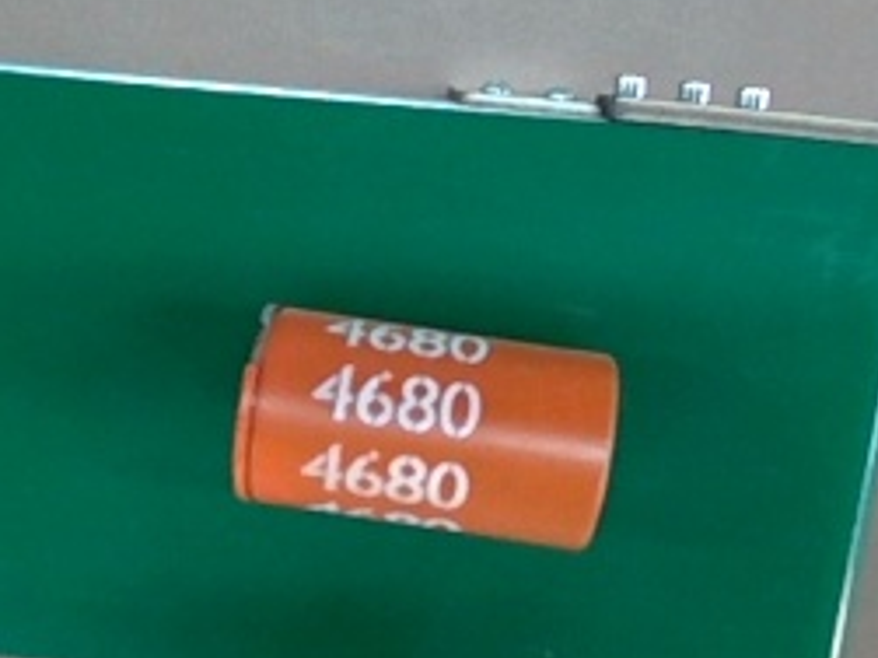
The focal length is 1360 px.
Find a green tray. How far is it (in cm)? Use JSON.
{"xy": [15, 271], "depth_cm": 32.4}
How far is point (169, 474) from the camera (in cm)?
33.5
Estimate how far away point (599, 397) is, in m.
0.292
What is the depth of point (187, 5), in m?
0.377
